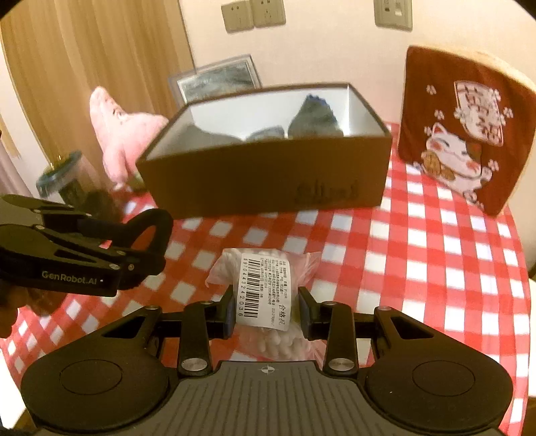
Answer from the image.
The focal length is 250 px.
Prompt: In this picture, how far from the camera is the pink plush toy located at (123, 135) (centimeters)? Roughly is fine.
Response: 38 centimeters

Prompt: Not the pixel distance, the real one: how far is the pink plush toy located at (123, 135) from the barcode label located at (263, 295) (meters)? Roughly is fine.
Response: 0.43 meters

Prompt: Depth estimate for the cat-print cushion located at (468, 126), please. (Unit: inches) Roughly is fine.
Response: 10 inches

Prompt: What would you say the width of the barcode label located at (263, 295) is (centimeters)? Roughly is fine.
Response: 3 centimeters

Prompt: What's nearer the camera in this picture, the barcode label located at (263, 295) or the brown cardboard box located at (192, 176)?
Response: the barcode label

